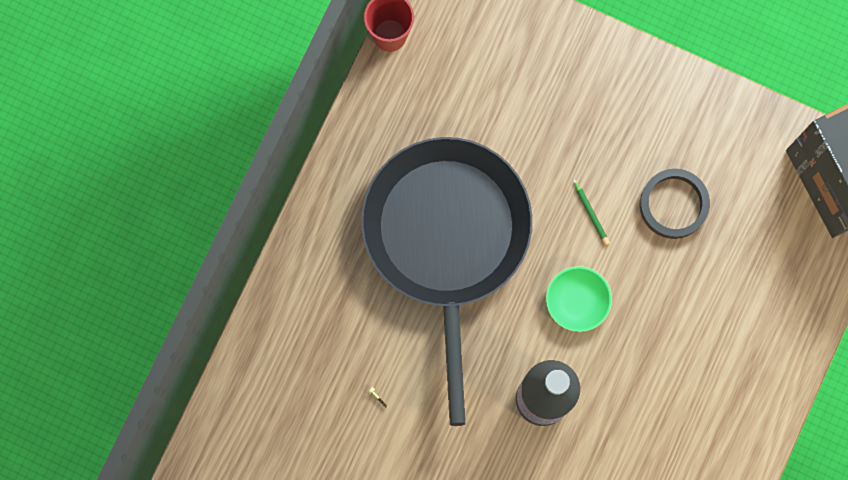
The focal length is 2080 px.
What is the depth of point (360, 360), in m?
2.923
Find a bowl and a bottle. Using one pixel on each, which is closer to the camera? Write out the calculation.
Bowl: at (579, 298), depth: about 293.4 cm
Bottle: at (547, 393), depth: about 266.3 cm
Compare the depths: 266.3 < 293.4
Answer: bottle
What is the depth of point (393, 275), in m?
2.916
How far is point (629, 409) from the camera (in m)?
2.916
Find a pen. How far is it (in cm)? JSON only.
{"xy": [592, 214], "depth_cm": 294.7}
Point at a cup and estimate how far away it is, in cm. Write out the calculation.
Location: (389, 23)
Opposite edges: (366, 26), (411, 26)
Apparent size = 411 - 366 = 45 px
Actual size: about 6.5 cm
Distance from the camera = focal length * actual size / apparent size = 2080 * 6.5 / 45 = 300.4 cm
